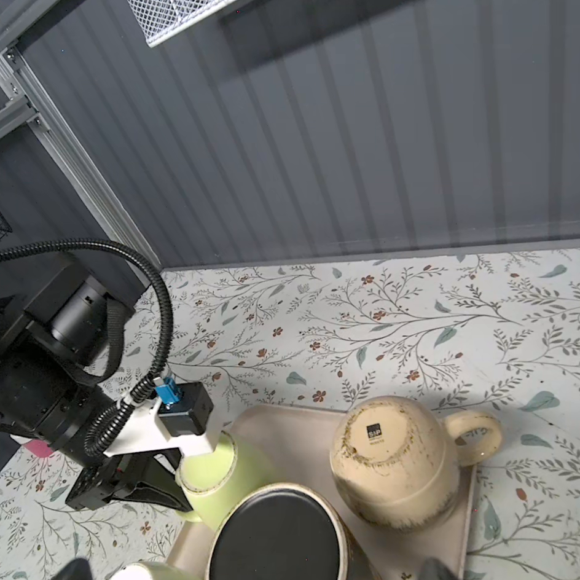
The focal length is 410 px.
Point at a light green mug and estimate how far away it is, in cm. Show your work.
Position in the image: (217, 478)
Edges: (190, 502), (257, 447)
Span in pixels = √((257 - 190)² + (502 - 447)²) = 87 px
Physical span ≈ 7.0 cm
Distance = focal length × physical span / span in pixels = 410 × 7.0 / 87 = 33.0 cm
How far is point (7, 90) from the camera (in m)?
0.73
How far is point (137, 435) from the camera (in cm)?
31.7
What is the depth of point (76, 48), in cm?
64.2
